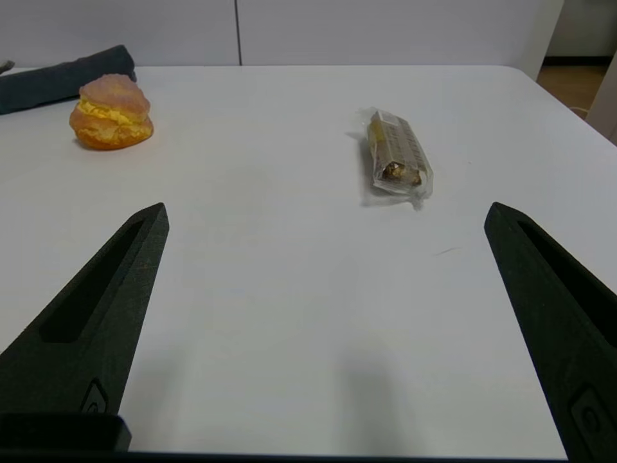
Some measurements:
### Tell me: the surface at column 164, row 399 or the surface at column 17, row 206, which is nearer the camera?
The surface at column 164, row 399

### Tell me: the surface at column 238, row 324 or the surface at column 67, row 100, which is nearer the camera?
The surface at column 238, row 324

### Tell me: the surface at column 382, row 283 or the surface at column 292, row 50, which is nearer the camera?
The surface at column 382, row 283

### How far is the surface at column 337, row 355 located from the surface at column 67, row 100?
480 millimeters

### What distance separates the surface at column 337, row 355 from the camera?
220 millimeters

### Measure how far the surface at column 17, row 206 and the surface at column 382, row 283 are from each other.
293 millimeters

